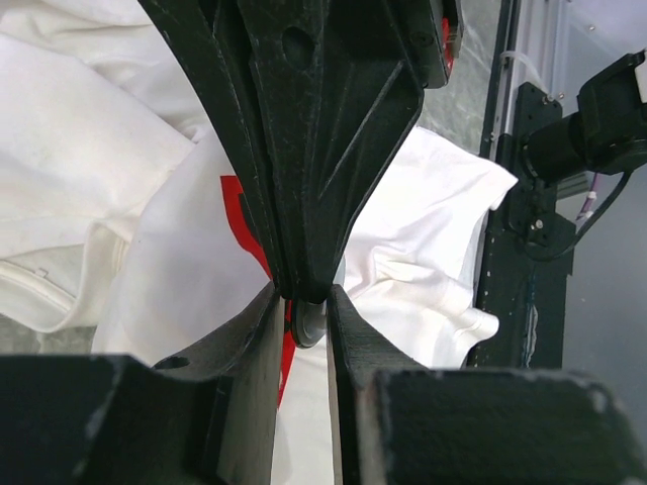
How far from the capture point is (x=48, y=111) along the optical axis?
24.5 centimetres

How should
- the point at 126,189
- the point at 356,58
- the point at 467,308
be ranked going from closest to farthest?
the point at 356,58, the point at 126,189, the point at 467,308

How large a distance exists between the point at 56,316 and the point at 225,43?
0.754 ft

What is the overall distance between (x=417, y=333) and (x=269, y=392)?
270 millimetres

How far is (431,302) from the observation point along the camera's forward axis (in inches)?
13.41

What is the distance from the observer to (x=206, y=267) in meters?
0.177

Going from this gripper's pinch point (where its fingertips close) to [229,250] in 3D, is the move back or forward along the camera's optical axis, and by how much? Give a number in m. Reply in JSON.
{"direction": "forward", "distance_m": 0.043}

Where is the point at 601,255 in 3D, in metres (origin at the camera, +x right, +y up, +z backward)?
(0.344, -0.012, -0.483)

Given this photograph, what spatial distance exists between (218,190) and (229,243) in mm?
34

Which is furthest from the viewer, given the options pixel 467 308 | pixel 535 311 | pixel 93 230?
pixel 535 311

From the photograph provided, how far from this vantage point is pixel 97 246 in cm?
23.7

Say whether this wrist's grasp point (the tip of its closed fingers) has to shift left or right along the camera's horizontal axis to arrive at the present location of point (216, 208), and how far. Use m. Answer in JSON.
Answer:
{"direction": "left", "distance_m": 0.050}

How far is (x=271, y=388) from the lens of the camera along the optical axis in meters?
0.105

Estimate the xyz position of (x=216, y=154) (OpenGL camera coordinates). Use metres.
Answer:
(-0.058, 0.050, -0.217)

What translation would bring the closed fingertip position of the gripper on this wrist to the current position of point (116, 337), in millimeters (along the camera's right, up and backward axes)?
(-93, -27, -40)

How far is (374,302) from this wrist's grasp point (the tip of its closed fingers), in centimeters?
19.4

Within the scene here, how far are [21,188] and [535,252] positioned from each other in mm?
457

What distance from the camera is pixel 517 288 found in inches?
16.22

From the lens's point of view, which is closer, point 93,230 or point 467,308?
point 93,230

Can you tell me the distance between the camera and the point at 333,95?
109 millimetres

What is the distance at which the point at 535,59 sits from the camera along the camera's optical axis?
0.507 metres

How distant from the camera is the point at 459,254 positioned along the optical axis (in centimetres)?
39.0

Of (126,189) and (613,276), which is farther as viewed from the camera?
(613,276)

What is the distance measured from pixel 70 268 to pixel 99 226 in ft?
0.140

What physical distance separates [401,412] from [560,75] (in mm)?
629

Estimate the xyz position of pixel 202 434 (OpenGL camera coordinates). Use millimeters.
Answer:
(-17, -27, -56)

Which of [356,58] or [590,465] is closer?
[590,465]
